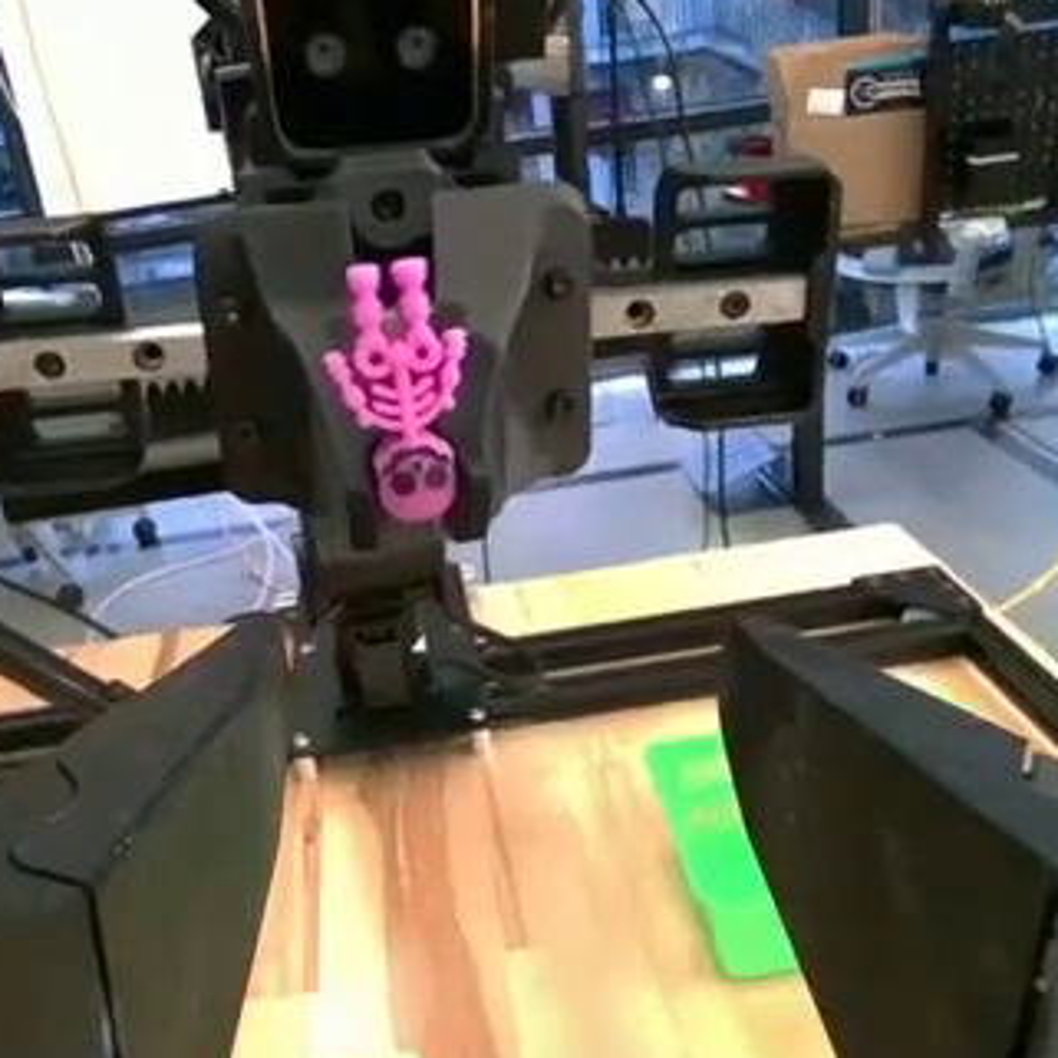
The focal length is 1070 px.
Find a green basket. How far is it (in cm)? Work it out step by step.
Position in the image: (687, 763)
Edge pixels: (678, 738), (761, 978)
Span in the image = sqrt((761 - 678)^2 + (978 - 738)^2) = 254 px
True span: about 12.4 cm
Distance = focal length * true span / span in the image = 1070 * 12.4 / 254 = 52.2 cm
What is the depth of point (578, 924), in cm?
51.1
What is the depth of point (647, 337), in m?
0.237
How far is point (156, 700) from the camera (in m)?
0.084
